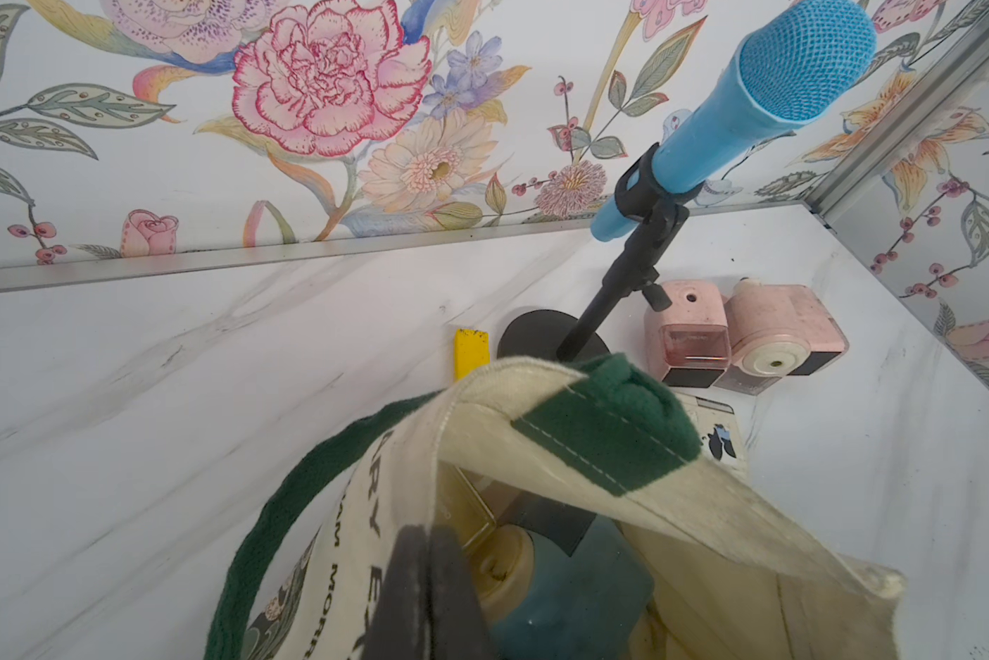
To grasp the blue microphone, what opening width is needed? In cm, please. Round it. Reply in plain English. It measures about 4 cm.
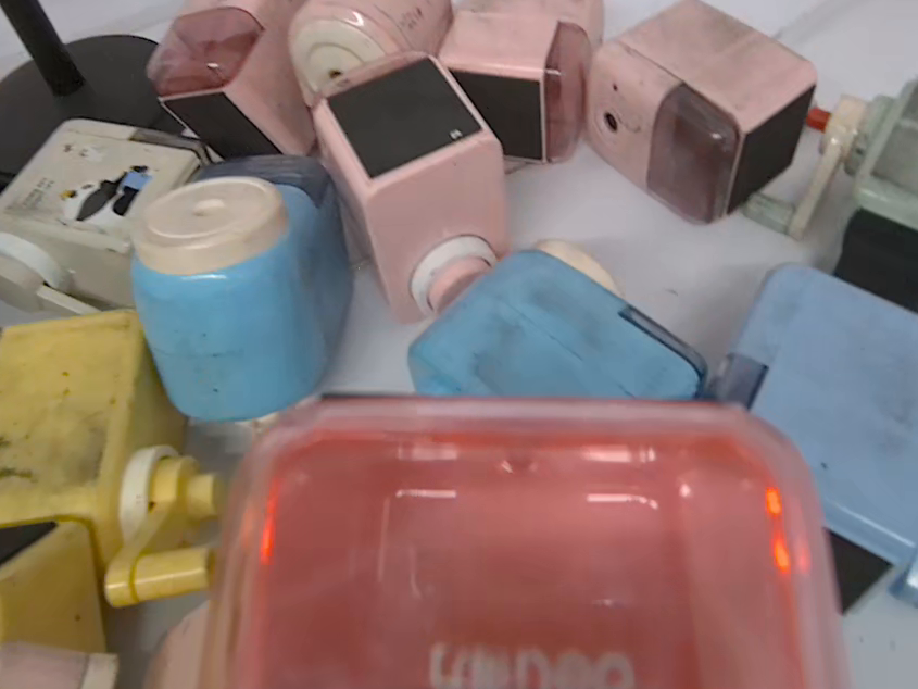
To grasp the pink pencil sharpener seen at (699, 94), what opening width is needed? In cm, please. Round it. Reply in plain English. It measures about 9 cm.
